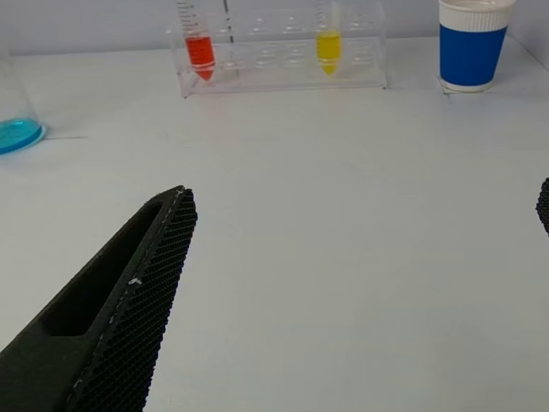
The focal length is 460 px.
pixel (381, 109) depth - 472 millimetres
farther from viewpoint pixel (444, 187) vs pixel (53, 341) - Pixel (444, 187)
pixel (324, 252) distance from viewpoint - 311 millimetres
